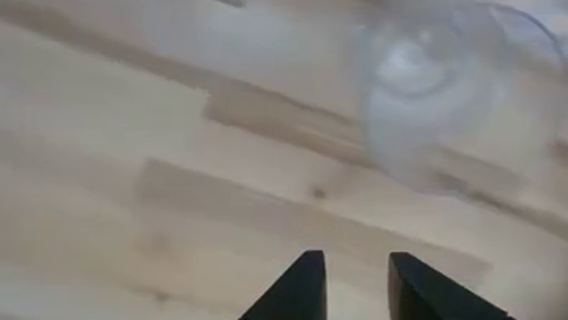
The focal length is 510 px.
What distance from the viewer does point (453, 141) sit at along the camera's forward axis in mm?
274

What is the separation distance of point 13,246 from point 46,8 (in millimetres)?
138

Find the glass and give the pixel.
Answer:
(434, 76)

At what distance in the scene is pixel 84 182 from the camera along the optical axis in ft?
0.921

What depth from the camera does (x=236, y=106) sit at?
0.864 feet

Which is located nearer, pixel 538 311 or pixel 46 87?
pixel 46 87

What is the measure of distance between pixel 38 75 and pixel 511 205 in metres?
0.262

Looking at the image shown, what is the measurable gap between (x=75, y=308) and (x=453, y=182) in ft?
0.785

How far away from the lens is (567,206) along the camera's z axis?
0.967ft

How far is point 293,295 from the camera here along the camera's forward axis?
8.1 centimetres

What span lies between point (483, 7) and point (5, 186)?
0.260 metres

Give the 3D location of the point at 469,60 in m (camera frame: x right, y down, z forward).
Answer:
(0.093, -0.049, 0.254)

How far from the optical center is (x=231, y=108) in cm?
26.4

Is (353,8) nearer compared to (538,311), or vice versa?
(353,8)

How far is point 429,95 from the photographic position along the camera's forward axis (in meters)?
0.262

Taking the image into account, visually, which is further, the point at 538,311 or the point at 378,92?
the point at 538,311

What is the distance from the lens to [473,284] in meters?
0.320

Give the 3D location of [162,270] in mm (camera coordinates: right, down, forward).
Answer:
(-72, 65, 308)
